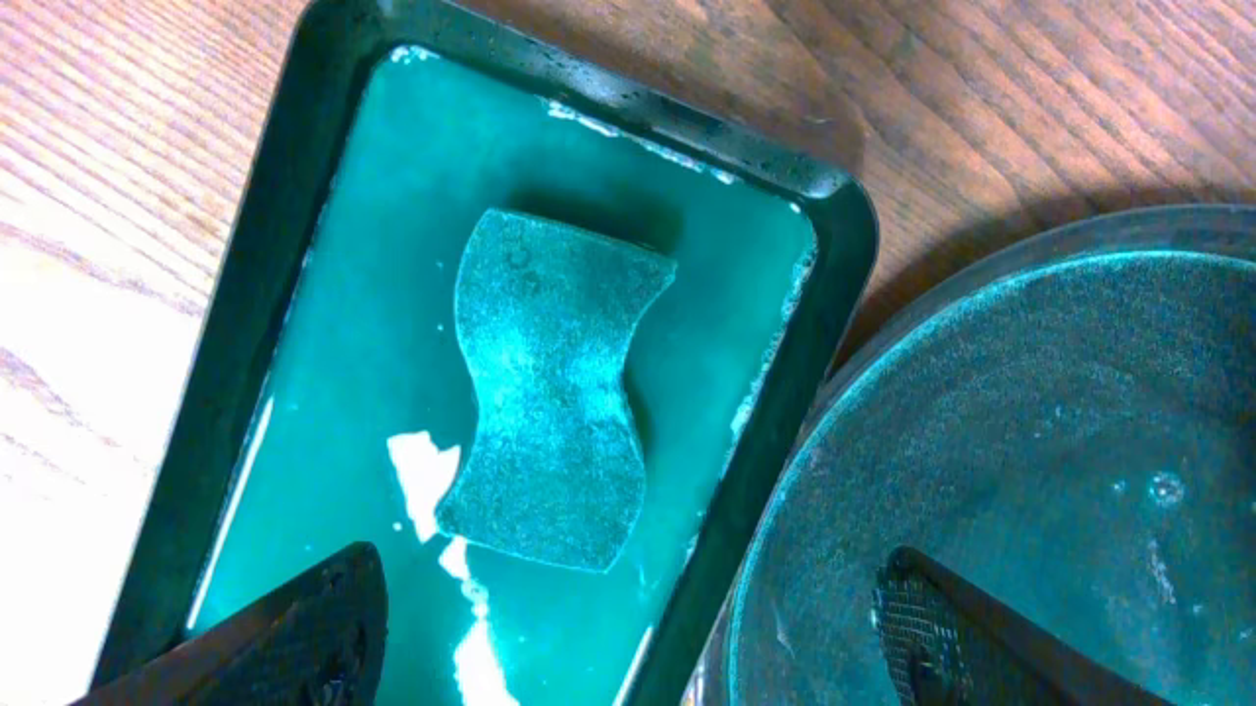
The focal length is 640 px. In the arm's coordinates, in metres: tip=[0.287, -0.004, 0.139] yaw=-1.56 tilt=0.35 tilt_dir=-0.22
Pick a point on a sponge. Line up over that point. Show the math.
Sponge: pixel (560, 285)
Going straight down, the gripper lands at: (599, 407)
Gap right in the image ≈ -0.014 m
Gap up in the image ≈ 0.042 m
Image right, in the arm's axes = (cos(yaw), sin(yaw)) = (cos(-1.56), sin(-1.56)) = (0.011, -1.000)
Image up, in the arm's axes = (-sin(yaw), cos(yaw)) = (1.000, 0.011)
Move = gap right × image right + gap up × image up = -0.014 × (0.011, -1.000) + 0.042 × (1.000, 0.011) = (0.042, 0.014) m
Goal = tip + move = (0.287, -0.004) + (0.042, 0.014) = (0.329, 0.010) m
Distance to move = √(0.042² + 0.014²) = 0.044 m
Lined up already (within 0.02 m)? 0.044 ≥ 0.02, so no
